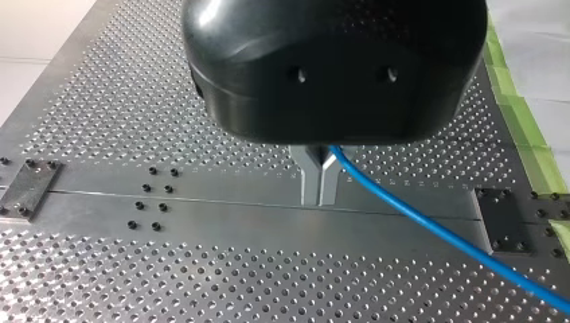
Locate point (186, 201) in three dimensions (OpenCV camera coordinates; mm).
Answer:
(-138, 36, 544)

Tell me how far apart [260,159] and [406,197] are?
21.3 centimetres

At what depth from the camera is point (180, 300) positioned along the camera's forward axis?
454 mm

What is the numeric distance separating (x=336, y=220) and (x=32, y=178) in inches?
16.36

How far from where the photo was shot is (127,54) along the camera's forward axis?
75.8 centimetres

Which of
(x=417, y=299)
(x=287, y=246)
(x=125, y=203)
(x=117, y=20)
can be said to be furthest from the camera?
(x=117, y=20)

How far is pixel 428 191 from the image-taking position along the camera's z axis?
564 mm

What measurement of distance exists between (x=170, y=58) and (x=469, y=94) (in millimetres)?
537

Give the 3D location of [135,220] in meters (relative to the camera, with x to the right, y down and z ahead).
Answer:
(-0.197, 0.058, 0.523)

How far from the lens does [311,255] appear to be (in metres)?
0.50

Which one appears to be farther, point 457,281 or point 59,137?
point 59,137

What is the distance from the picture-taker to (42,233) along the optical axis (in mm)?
507

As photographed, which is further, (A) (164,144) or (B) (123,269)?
(A) (164,144)

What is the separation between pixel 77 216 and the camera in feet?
1.72

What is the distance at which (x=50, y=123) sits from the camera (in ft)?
2.08

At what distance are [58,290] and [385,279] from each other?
37.1 cm

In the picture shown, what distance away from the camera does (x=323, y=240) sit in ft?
1.67

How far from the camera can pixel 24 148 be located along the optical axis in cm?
59.9

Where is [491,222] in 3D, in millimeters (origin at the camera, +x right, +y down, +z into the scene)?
(260, 62, 528)

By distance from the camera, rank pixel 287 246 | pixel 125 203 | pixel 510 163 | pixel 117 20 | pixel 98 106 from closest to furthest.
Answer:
pixel 287 246
pixel 125 203
pixel 510 163
pixel 98 106
pixel 117 20

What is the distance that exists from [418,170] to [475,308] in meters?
0.20

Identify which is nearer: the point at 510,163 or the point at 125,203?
the point at 125,203

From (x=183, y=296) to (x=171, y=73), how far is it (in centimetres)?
42.3
